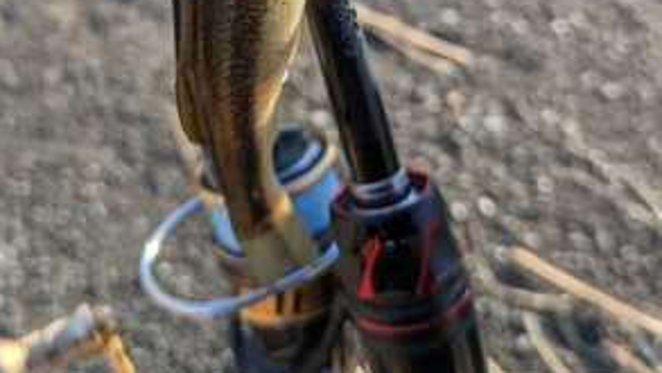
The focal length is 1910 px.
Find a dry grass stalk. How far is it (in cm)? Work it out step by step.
Location: (414, 41)
Edges: (358, 12), (468, 64)
Span in pixels = √((468 - 358)² + (64 - 12)²) = 122 px
Physical span ≈ 5.1 cm
Distance = focal length × physical span / span in pixels = 1910 × 5.1 / 122 = 79.8 cm
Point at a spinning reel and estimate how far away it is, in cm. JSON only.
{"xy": [258, 319], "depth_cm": 52.3}
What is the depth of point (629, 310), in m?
0.648
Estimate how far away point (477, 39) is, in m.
0.794
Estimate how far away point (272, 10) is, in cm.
44.0
